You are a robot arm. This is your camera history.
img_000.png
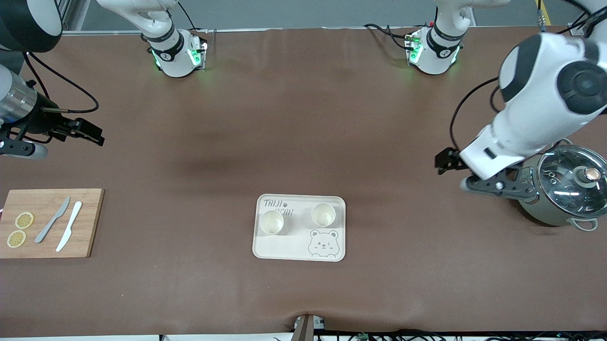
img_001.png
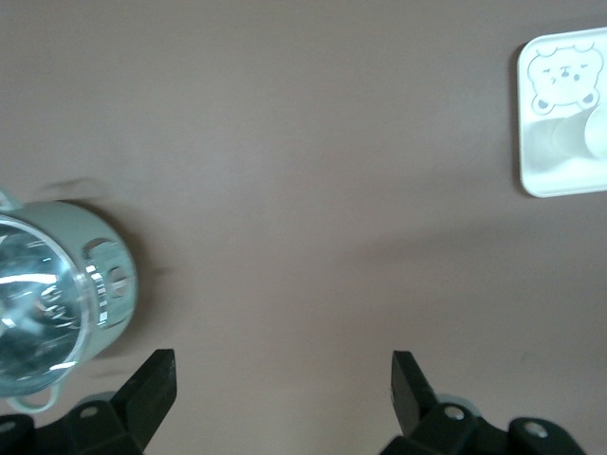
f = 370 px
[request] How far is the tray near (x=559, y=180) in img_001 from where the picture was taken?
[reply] around 53.4 centimetres
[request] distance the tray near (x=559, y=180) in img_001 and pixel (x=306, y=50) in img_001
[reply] around 41.4 centimetres
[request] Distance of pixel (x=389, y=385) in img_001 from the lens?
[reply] around 59.3 centimetres
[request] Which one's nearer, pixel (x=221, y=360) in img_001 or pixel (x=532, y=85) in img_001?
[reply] pixel (x=532, y=85) in img_001
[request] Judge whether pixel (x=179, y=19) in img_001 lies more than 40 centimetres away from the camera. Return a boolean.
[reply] true
